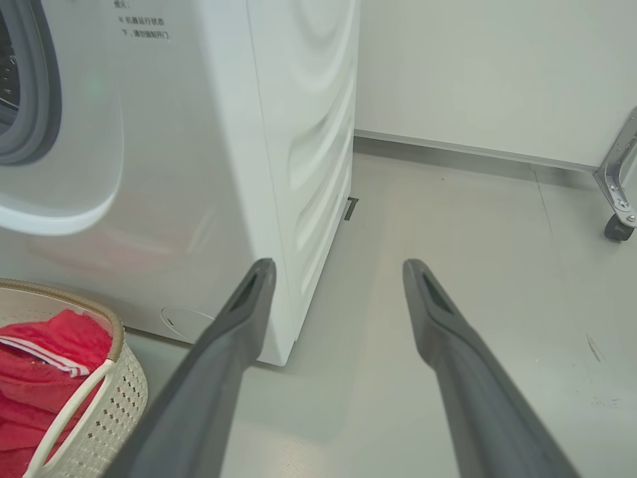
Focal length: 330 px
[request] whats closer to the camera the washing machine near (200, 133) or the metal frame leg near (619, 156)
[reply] the washing machine
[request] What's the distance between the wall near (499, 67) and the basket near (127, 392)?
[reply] ~0.88 m
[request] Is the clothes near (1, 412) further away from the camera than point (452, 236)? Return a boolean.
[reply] false
